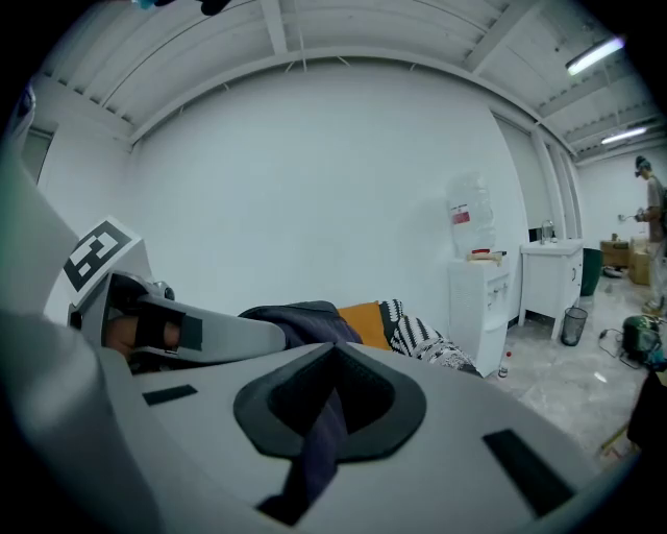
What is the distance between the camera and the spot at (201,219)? approximately 0.924 m
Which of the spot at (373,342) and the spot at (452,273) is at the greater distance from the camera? the spot at (452,273)
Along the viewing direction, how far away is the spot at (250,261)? approximately 0.948 m
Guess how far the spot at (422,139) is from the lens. approximately 0.893 m
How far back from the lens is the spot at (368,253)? approximately 0.952 m
